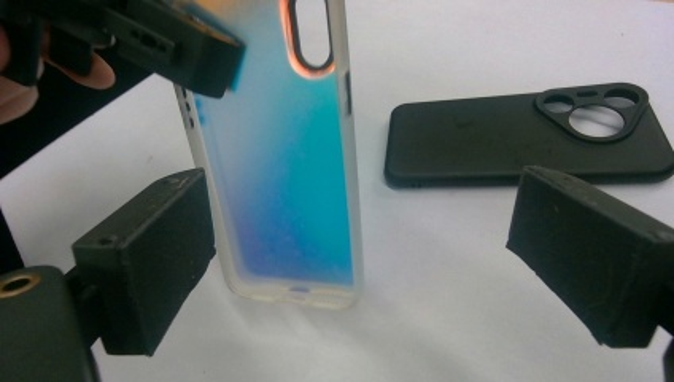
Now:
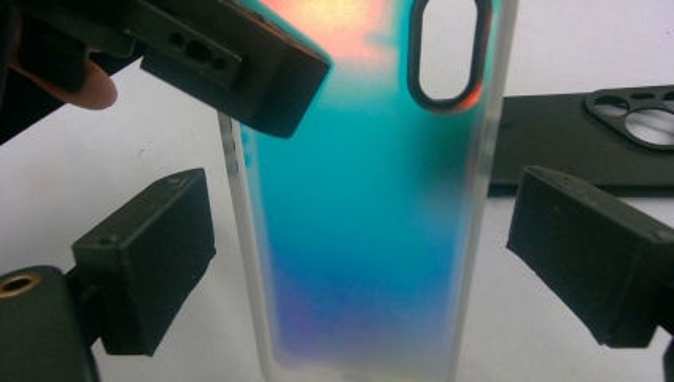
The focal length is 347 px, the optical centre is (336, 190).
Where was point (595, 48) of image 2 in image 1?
[554, 51]
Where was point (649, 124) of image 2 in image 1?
[594, 119]
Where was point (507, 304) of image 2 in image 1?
[455, 282]
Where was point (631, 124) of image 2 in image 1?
[577, 120]
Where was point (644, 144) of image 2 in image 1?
[584, 137]
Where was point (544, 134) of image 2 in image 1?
[497, 131]
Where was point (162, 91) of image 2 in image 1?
[168, 105]
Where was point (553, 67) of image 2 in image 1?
[515, 70]
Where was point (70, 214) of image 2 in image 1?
[87, 216]
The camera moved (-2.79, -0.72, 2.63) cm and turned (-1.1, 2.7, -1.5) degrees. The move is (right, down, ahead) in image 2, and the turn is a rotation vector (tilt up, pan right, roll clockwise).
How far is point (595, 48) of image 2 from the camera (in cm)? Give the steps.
Match in image 1: (554, 51)
Lens distortion: small
Corrected for the turn = (554, 51) rotated by (1.1, -2.7, 1.5) degrees = (537, 53)
Disparity in x = 537 - 595 = -58 px
Pixels from centre = 537 - 336 = 201 px
Depth = (focal length * move right - pixels from centre * move ahead) / disparity = (347 * (-2.79) - 201 * 2.63) / (-58) = (-968.13 - 528.63) / (-58) = -1496.76 / (-58) = 25.8 cm
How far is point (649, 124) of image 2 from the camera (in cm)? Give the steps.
Match in image 1: (594, 119)
Lens distortion: small
Corrected for the turn = (594, 119) rotated by (1.1, -2.7, 1.5) degrees = (572, 121)
Disparity in x = 572 - 649 = -77 px
Pixels from centre = 572 - 336 = 236 px
Depth = (focal length * move right - pixels from centre * move ahead) / disparity = (347 * (-2.79) - 236 * 2.63) / (-77) = (-968.13 - 620.68) / (-77) = -1588.81 / (-77) = 20.6 cm
